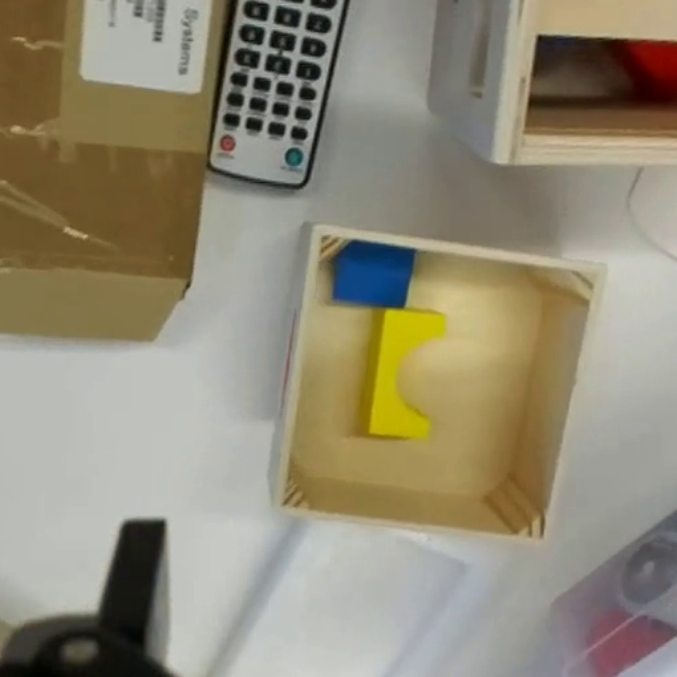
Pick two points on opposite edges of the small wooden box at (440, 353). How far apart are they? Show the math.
Actual span ~ 14.0 cm
Edge pixels: (415, 528), (456, 244)
Apparent span = sqrt((456 - 415)**2 + (528 - 244)**2) = 287 px
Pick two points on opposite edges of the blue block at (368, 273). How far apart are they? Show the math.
Actual span ~ 3.7 cm
Edge pixels: (334, 269), (411, 280)
Apparent span = sqrt((411 - 334)**2 + (280 - 269)**2) = 78 px
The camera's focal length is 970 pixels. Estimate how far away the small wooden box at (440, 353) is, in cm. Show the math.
Distance from the camera = focal length * actual span / apparent span = 970 * 14.0 / 287 = 47.3 cm
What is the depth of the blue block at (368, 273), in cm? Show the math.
Distance from the camera = focal length * actual span / apparent span = 970 * 3.7 / 78 = 46.0 cm
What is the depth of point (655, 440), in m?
0.526
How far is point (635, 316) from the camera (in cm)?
49.8
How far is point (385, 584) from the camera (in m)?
0.554
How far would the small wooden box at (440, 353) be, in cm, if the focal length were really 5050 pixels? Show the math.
Distance from the camera = focal length * actual span / apparent span = 5050 * 14.0 / 287 = 246.3 cm
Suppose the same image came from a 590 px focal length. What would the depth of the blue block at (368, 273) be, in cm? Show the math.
Distance from the camera = focal length * actual span / apparent span = 590 * 3.7 / 78 = 28.0 cm
